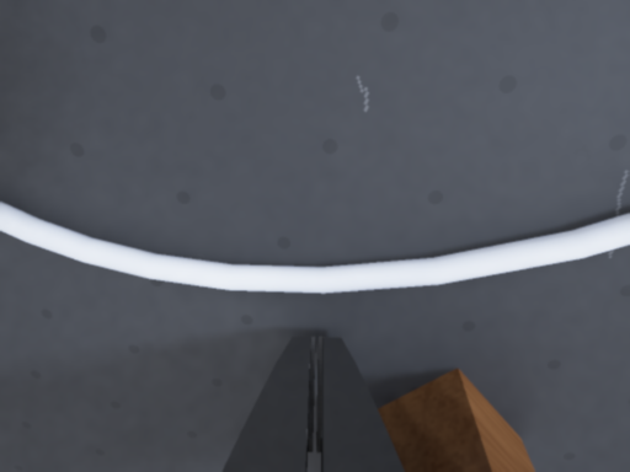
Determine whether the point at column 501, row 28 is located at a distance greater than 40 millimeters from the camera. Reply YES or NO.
YES
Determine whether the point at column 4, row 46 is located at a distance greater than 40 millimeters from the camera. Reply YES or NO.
YES
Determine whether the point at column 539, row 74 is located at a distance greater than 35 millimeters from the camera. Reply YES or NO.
YES
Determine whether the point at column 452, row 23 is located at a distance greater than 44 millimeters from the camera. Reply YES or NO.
YES
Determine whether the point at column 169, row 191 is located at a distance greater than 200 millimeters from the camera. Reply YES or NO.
NO
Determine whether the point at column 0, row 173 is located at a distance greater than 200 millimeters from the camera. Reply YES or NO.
NO
